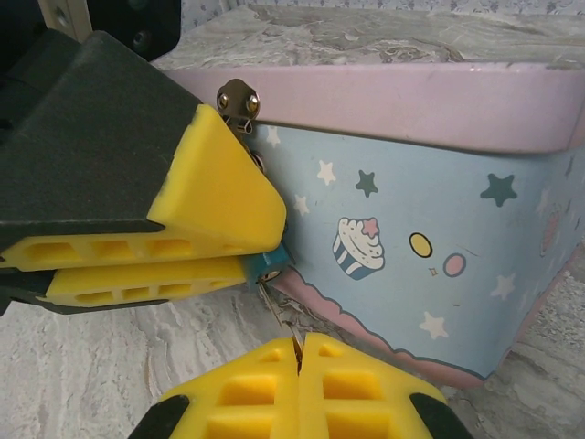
The z-distance from the camera to the spot at pixel (325, 54) is 43.9 centimeters.
The z-distance from the camera to the spot at pixel (23, 137) is 6.2 centimeters.
The z-distance from the camera to the spot at pixel (435, 145) is 8.2 centimeters.
The z-distance from the camera to the spot at pixel (220, 176) is 8.5 centimeters.
The z-distance from the camera to the spot at pixel (429, 76) is 7.6 centimeters.
